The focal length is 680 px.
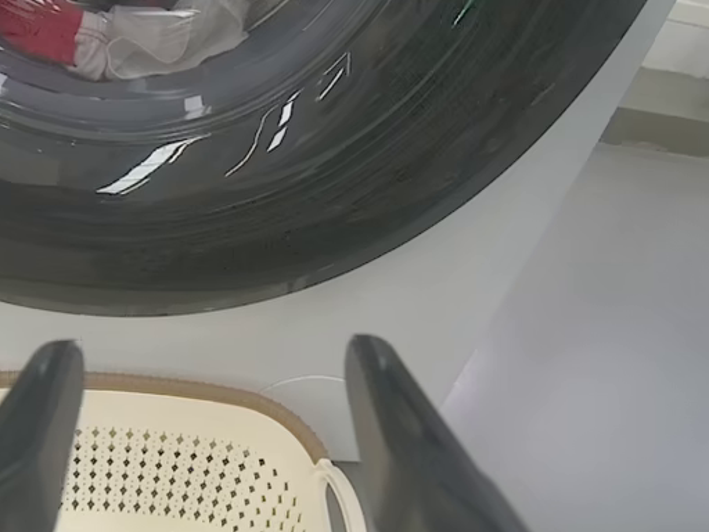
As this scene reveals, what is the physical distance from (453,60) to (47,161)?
0.20 meters

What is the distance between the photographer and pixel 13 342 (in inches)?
16.80

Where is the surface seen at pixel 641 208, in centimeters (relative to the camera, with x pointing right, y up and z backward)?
(46.3, 9.1, -123.3)

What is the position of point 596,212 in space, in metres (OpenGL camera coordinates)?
(0.374, 0.081, -1.175)

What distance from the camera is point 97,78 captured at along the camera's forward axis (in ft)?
1.32

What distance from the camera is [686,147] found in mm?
1486

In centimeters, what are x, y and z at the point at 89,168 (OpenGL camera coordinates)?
(-13.8, 5.2, -34.0)

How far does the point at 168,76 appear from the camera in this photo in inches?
15.85

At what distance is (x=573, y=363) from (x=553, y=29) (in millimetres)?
593

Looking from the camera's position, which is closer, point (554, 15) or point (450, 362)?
point (554, 15)

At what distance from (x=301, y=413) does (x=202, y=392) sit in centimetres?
10.4

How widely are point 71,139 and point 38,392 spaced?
29.7 cm

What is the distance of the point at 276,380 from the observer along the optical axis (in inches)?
19.84

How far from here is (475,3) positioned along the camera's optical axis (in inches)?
12.38

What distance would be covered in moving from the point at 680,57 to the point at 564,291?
1.00 meters

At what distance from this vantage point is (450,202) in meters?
0.37

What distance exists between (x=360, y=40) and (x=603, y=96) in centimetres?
14.9

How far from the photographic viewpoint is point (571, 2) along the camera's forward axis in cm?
31.6

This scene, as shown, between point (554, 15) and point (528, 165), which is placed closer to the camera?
point (554, 15)

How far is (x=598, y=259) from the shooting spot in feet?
3.48

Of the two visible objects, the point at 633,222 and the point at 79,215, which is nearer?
the point at 79,215

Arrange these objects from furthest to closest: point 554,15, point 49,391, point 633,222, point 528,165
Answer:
point 633,222, point 528,165, point 554,15, point 49,391

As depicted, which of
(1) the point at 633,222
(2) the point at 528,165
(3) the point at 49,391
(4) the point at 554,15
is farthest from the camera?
(1) the point at 633,222
